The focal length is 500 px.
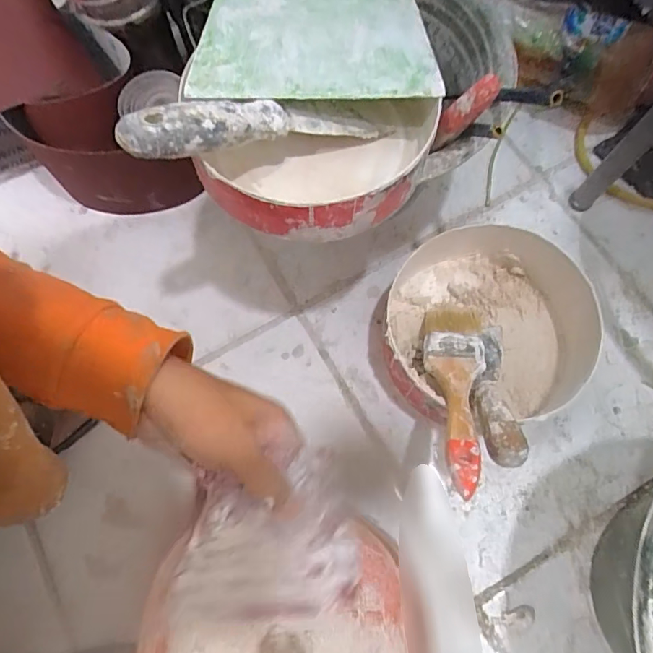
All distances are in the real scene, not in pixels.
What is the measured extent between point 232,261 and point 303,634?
0.343 meters

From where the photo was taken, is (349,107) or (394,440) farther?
(394,440)

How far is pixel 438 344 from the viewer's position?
430mm

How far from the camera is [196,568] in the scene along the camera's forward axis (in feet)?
0.970

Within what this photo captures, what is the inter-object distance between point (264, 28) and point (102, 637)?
19.45 inches

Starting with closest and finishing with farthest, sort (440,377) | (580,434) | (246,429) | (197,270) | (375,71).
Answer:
(246,429) → (375,71) → (440,377) → (580,434) → (197,270)

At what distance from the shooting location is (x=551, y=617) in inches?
15.90

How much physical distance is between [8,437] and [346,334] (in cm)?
30.1

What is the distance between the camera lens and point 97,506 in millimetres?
445

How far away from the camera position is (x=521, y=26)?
0.533 m

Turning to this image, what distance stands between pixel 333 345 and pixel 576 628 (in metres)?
0.310

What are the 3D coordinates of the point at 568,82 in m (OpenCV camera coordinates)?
(0.255, -0.256, 0.522)

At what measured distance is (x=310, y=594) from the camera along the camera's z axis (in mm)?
325

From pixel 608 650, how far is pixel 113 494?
17.07 inches

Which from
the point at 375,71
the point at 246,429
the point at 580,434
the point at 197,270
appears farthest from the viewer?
the point at 197,270

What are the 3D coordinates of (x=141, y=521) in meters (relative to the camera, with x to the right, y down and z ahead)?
(-0.163, 0.172, 0.438)

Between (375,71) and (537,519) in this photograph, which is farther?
(537,519)

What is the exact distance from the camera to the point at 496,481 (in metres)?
0.433

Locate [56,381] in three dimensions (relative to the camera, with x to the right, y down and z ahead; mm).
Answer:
(-161, 33, 296)

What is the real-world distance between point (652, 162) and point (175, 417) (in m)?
0.574

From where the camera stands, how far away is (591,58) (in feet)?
1.676

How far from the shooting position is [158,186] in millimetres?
487

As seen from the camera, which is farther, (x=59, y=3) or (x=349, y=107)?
(x=59, y=3)
